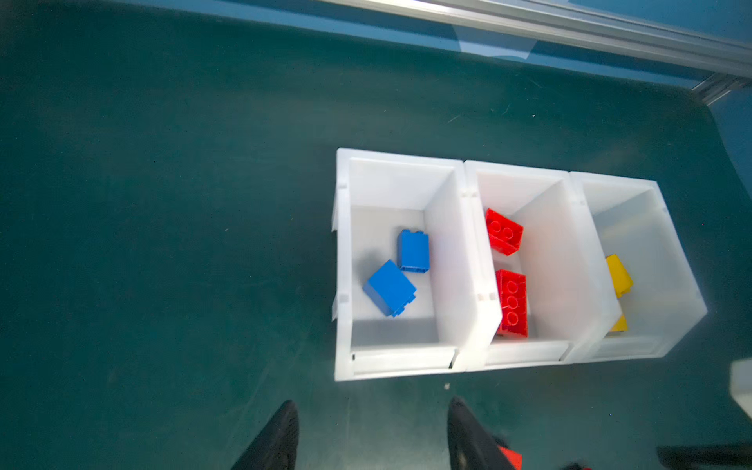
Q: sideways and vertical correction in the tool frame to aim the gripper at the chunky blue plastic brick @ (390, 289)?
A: right 0.8 inches, down 2.2 inches
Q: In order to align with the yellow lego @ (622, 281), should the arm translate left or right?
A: right
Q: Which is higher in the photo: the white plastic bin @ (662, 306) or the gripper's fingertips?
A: the white plastic bin @ (662, 306)
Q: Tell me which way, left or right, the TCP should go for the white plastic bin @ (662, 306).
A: right
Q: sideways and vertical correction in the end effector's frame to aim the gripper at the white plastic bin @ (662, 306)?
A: right 12.5 inches, down 3.6 inches
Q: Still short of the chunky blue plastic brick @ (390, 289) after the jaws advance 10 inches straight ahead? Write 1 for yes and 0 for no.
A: 0
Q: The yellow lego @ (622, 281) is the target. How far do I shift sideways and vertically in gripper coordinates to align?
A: right 11.4 inches, down 3.1 inches
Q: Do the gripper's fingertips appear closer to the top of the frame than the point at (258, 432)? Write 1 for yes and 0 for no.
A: 1
